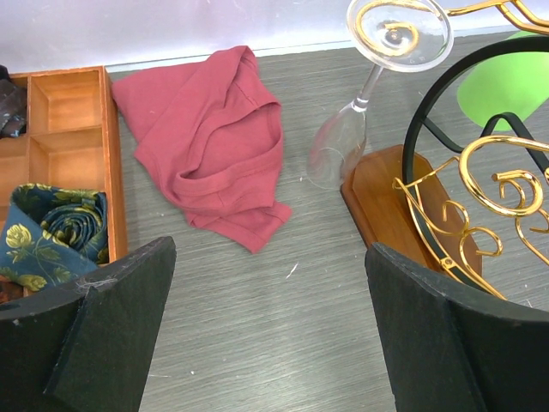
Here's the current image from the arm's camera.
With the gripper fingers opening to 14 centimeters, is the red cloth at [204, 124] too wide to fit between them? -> Yes.
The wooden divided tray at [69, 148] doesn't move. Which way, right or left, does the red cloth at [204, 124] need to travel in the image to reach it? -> left
